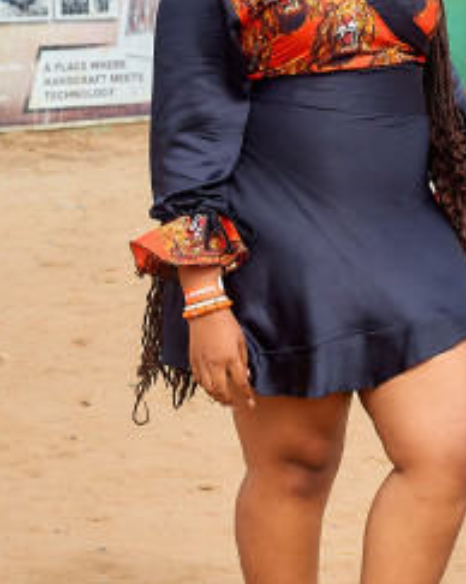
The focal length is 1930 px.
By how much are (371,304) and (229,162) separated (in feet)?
1.06

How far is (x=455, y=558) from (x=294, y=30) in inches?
78.1

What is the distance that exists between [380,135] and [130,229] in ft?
20.1

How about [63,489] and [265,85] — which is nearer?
[265,85]

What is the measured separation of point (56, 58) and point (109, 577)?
26.8 feet

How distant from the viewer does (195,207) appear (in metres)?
3.05

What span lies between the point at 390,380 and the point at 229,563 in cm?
164

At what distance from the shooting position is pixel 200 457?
18.2 ft

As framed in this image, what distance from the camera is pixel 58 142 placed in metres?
12.3

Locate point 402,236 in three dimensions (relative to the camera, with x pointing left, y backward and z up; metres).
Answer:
(-0.28, -3.20, 0.09)

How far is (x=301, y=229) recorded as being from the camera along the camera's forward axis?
314 cm

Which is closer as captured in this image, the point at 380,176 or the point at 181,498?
the point at 380,176

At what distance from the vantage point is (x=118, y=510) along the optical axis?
5.06 meters

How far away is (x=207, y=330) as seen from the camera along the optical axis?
3065 millimetres

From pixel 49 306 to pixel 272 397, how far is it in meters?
4.40

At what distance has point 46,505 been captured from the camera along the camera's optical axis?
5.08 metres

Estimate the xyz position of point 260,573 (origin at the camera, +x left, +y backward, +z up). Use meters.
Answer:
(-0.05, -3.36, -0.48)

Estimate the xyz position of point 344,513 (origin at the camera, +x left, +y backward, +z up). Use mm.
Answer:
(-292, -5071, -574)

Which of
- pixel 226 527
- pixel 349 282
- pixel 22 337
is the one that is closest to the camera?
pixel 349 282

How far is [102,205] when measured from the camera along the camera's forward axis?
395 inches

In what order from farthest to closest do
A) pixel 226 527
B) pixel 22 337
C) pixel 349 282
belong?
pixel 22 337 → pixel 226 527 → pixel 349 282

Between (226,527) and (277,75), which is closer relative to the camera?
(277,75)

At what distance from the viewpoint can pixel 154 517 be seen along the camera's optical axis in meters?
5.01
